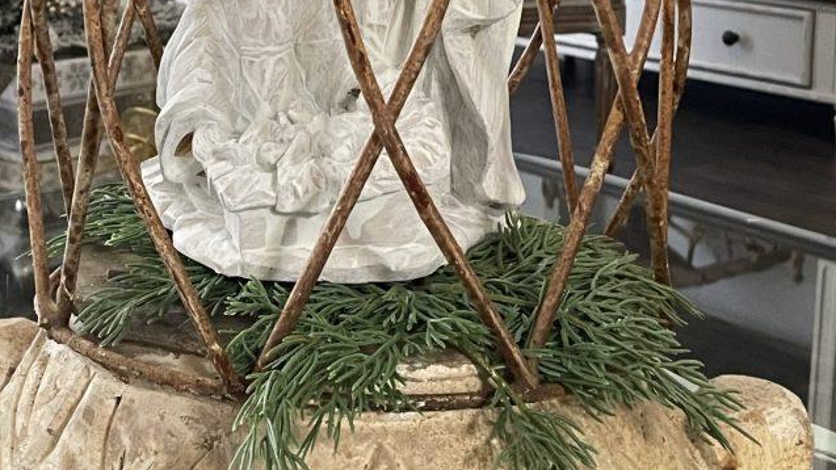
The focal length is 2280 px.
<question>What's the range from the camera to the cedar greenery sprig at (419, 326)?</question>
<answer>42.7 inches</answer>
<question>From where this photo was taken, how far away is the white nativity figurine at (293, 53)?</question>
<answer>45.9 inches</answer>
